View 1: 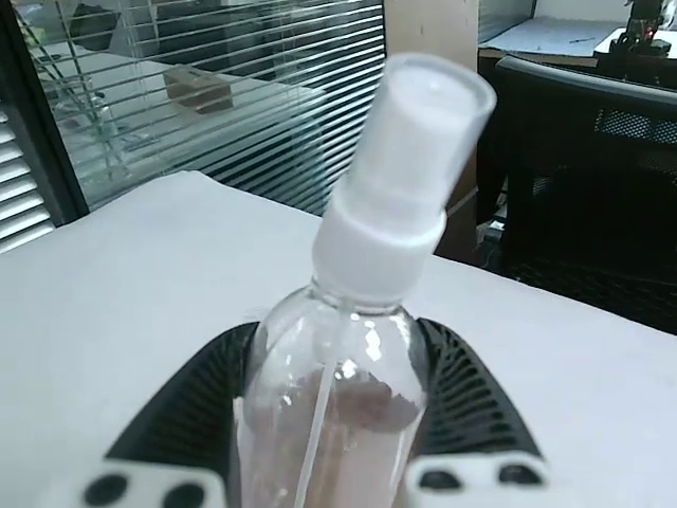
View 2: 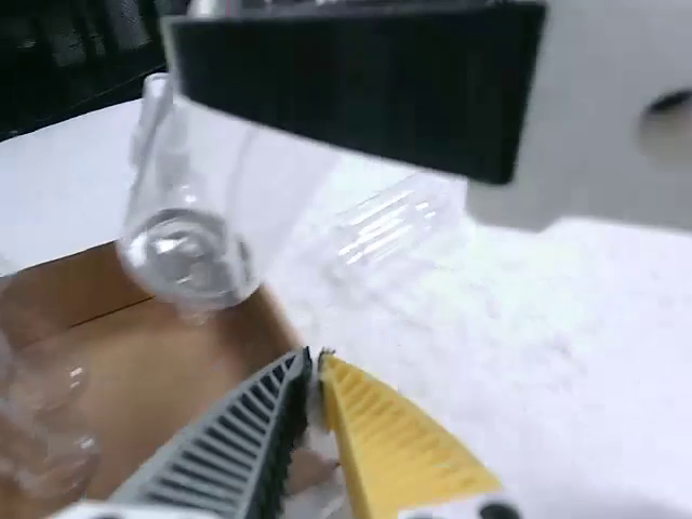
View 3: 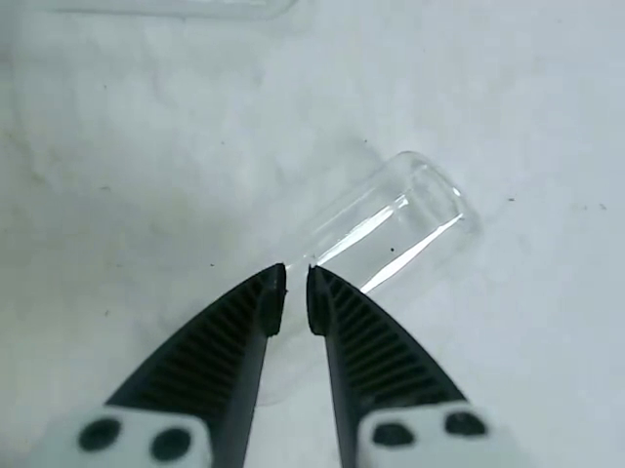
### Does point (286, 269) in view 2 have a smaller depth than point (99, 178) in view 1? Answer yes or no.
yes

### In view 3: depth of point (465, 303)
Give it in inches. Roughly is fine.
around 8 inches

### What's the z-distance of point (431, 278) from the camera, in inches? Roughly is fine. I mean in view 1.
around 20 inches

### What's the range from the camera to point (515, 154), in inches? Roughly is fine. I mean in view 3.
around 8 inches

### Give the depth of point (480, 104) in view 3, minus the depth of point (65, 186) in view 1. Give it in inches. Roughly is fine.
-17 inches

